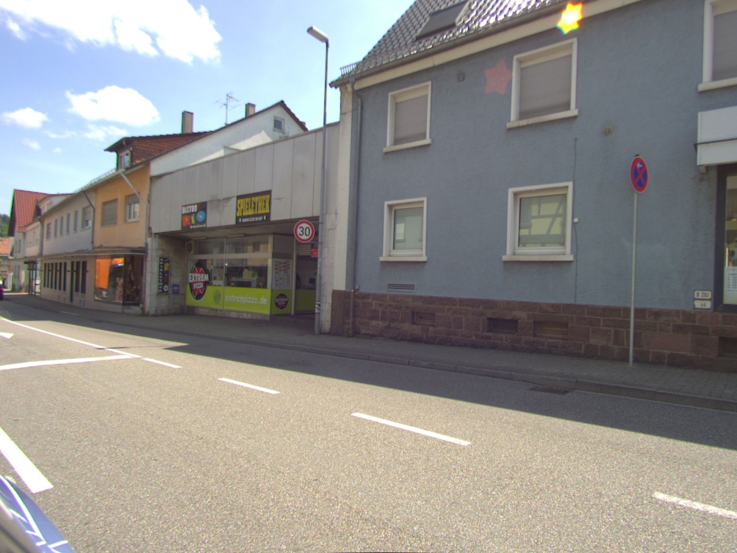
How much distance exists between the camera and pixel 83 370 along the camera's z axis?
25.1 ft

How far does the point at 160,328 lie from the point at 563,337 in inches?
517

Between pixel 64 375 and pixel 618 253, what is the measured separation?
9.34m

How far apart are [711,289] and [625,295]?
1.25 m

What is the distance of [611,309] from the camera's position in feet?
26.4

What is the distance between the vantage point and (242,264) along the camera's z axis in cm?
2140

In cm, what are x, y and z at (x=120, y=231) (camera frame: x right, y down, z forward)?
(-1253, -221, 2373)

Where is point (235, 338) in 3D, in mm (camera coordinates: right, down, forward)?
(-3625, 1634, 12704)

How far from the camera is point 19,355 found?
918 centimetres

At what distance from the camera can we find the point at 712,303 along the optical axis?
7106 mm

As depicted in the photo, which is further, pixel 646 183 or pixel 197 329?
pixel 197 329

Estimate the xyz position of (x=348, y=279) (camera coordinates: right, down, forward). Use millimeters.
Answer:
(-514, 75, 12332)

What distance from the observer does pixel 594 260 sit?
832 centimetres

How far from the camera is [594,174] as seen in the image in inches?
328

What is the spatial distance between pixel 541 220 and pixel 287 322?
989 cm

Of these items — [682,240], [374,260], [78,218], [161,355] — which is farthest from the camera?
[78,218]

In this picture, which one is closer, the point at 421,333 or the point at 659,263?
the point at 659,263

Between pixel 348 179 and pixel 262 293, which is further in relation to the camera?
pixel 262 293

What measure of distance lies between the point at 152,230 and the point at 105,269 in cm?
719

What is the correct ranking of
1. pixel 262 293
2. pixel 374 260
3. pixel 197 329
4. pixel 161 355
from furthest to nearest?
pixel 262 293, pixel 197 329, pixel 374 260, pixel 161 355

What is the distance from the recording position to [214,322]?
57.5ft

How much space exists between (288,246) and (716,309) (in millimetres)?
13680

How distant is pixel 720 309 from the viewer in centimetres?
706
